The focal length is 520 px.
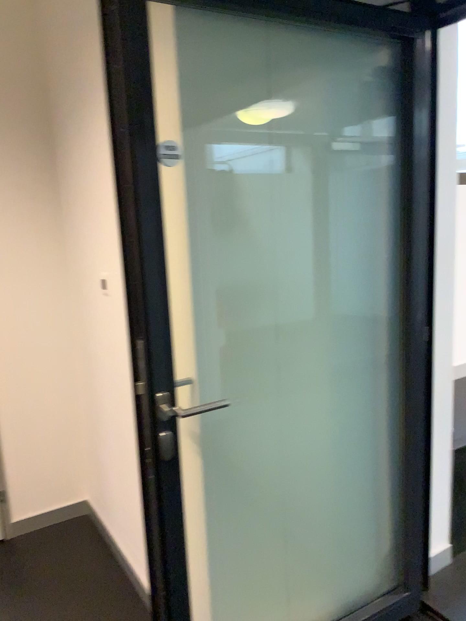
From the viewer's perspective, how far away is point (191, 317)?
1.37m

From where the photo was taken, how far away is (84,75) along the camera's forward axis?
1.78 metres

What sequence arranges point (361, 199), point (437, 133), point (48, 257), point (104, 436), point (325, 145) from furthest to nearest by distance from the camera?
point (48, 257) > point (104, 436) > point (437, 133) > point (361, 199) > point (325, 145)

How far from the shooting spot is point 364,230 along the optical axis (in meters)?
1.70

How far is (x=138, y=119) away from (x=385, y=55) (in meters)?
0.88

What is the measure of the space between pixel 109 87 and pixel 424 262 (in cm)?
114

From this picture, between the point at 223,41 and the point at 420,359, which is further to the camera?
the point at 420,359

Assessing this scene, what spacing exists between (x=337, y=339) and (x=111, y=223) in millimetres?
852

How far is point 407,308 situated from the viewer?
171 cm

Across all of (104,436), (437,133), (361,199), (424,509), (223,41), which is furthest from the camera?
(104,436)

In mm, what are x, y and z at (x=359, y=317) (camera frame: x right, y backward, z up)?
(429, -1740, -48)

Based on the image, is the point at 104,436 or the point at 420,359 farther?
the point at 104,436

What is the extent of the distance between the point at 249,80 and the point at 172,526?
1221 millimetres

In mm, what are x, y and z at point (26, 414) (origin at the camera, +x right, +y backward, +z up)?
(-1028, -2584, -557)

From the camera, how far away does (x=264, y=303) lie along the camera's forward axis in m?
1.53

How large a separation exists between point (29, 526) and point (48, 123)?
199 centimetres

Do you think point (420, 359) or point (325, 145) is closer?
point (325, 145)

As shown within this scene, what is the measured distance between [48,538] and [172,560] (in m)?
1.44

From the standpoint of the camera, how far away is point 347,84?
1.59 m

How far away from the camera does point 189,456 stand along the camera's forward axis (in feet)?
4.83

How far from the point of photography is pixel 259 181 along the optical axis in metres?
1.47

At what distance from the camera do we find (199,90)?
4.38ft

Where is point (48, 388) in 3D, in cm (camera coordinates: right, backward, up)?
(-93, -262, -43)
